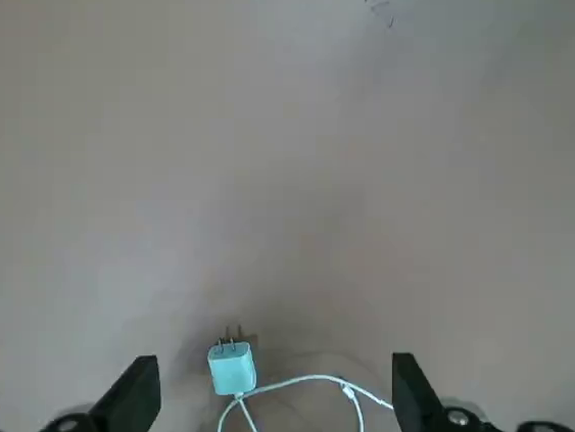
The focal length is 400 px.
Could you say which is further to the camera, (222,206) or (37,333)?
(37,333)

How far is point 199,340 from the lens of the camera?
419 mm

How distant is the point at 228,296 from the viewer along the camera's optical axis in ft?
1.325

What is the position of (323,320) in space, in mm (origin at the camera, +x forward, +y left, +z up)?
(408, -37, -108)

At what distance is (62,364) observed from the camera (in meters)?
0.434

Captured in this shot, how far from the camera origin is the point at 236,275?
39.7 centimetres

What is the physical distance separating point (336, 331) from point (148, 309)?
0.196 m

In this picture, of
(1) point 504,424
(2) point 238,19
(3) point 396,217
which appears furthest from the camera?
(1) point 504,424

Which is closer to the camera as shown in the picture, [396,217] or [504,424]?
[396,217]

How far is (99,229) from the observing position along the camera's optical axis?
1.274 ft

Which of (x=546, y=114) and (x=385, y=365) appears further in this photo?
(x=385, y=365)

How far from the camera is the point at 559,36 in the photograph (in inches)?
12.80

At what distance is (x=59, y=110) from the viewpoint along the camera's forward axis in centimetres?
35.8

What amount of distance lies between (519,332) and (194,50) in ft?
1.385

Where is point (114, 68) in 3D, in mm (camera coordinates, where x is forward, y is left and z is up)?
(346, 149, 128)

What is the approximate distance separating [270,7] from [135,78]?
0.131 metres

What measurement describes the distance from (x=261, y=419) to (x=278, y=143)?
1.010ft

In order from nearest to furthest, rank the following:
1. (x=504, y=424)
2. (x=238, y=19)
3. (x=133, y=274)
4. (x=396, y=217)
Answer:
(x=238, y=19), (x=396, y=217), (x=133, y=274), (x=504, y=424)

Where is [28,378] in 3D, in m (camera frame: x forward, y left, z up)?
(0.440, 0.285, -0.179)

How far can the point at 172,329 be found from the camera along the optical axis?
41.6cm

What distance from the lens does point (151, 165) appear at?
1.211 ft

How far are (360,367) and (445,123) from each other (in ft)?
0.868

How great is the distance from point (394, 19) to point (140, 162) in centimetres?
25.6
